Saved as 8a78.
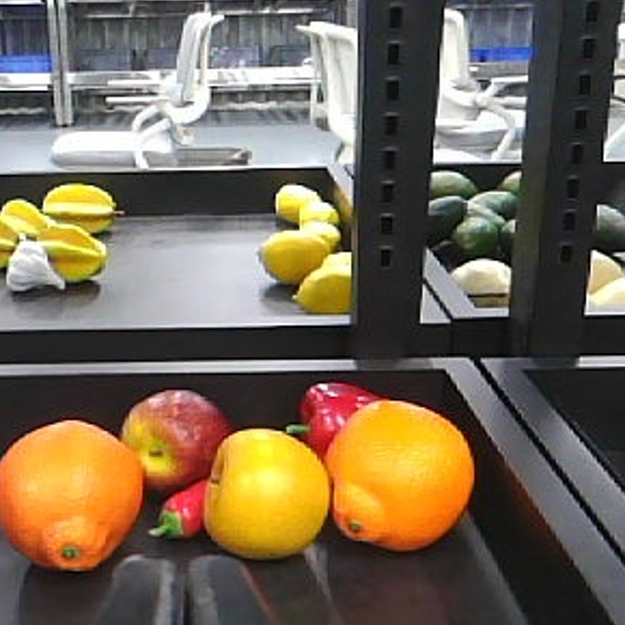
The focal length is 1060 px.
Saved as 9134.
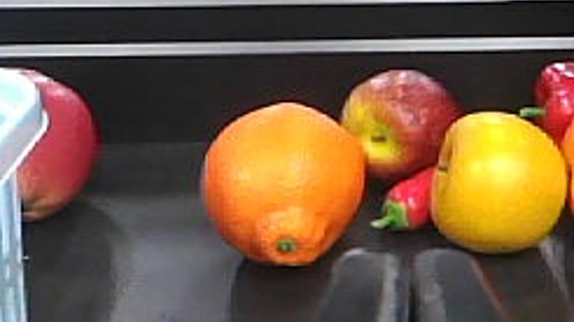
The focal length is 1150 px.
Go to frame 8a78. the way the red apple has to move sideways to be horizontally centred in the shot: right.
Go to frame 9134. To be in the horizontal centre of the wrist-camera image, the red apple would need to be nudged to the left.
